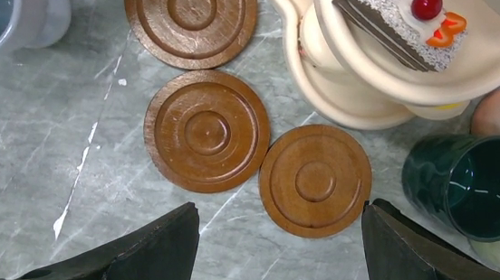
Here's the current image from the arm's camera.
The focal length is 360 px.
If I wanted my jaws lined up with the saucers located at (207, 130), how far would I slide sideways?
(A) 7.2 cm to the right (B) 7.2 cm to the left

B

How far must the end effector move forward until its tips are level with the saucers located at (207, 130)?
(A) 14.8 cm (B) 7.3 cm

A

